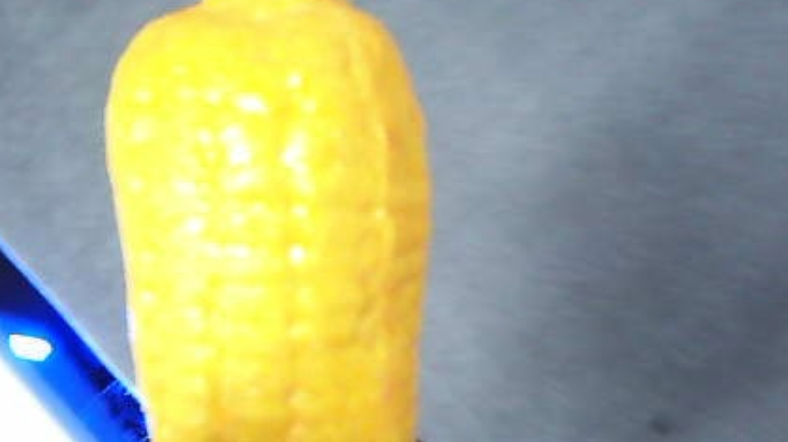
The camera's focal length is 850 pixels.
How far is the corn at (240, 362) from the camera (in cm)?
10.6
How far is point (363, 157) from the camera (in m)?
0.09
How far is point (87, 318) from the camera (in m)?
0.31
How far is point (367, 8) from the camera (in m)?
0.31
